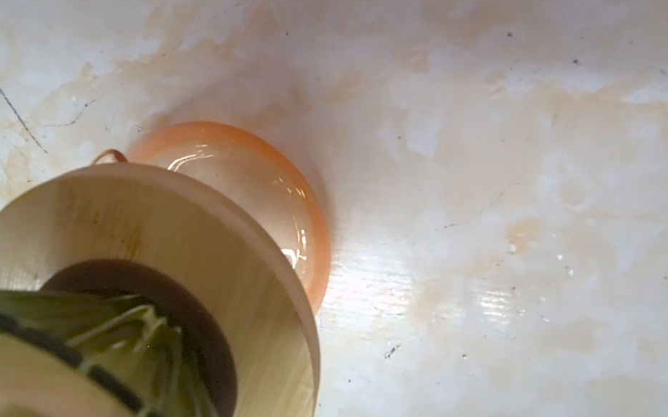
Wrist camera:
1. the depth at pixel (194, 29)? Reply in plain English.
19.2 centimeters, roughly.
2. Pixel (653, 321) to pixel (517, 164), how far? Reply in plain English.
I get 8.3 centimeters.
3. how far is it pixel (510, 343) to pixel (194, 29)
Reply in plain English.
Around 18.2 centimeters.
